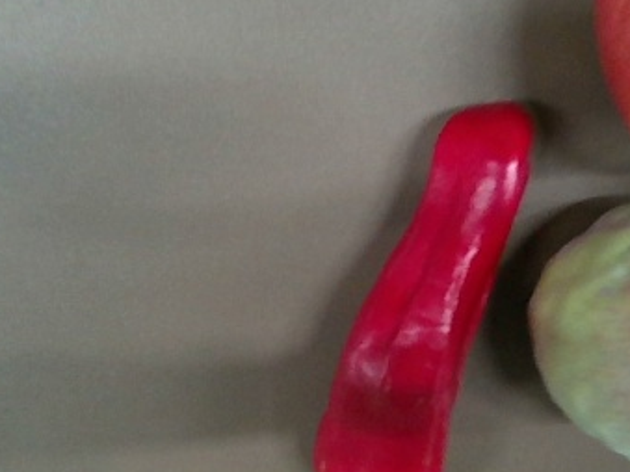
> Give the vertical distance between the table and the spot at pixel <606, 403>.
5.3 cm
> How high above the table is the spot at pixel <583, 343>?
4.5 cm
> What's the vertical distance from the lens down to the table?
21.0 cm
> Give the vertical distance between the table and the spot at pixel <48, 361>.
0.0 cm
